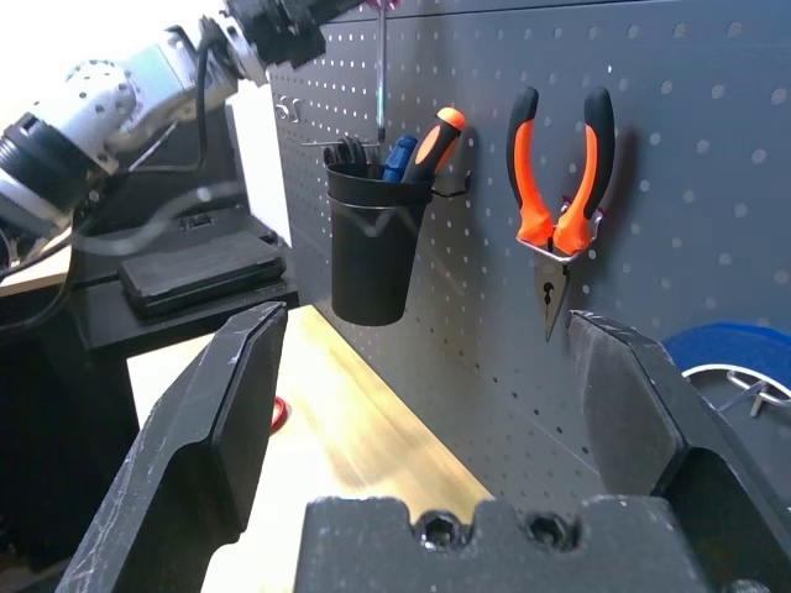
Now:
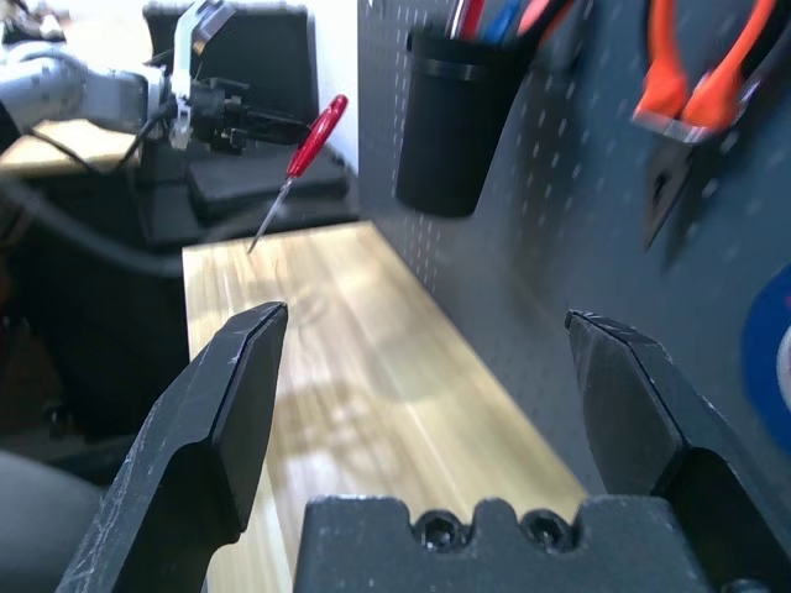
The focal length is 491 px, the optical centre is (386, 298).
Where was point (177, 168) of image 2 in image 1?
[108, 267]
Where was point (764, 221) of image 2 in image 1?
[628, 316]
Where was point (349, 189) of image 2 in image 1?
[286, 267]
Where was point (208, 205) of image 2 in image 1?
[146, 303]
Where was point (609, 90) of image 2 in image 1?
[498, 207]
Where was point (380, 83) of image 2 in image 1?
[303, 182]
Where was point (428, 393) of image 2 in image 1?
[386, 474]
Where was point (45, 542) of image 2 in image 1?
out of view
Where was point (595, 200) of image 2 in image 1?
[502, 294]
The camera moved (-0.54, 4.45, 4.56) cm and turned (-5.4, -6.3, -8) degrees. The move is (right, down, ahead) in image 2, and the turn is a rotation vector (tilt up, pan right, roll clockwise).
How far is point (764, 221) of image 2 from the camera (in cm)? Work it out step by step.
In image 1: (628, 316)
Lens distortion: small
With the camera's turn undone = (628, 316) rotated by (5.4, 6.3, 8) degrees = (696, 309)
Parallax in y = 309 − 221 = 88 px
Pixels from centre = 309 − 298 = 11 px
Depth = (focal length × move down − pixels from centre × move ahead) / parallax = (491 × 4.45 − 11 × 4.56) / 88 = (2184.95 − 50.16) / 88 = 2134.79 / 88 = 24.3 cm
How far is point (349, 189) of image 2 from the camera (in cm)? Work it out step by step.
In image 1: (286, 267)
Lens distortion: small
With the camera's turn undone = (286, 267) rotated by (5.4, 6.3, 8) degrees = (349, 211)
Parallax in y = 211 − 189 = 22 px
Pixels from centre = 211 − 298 = -87 px
Depth = (focal length × move down − pixels from centre × move ahead) / parallax = (491 × 4.45 − (-87) × 4.56) / 22 = (2184.95 − (-396.72)) / 22 = 2581.67 / 22 = 117.3 cm
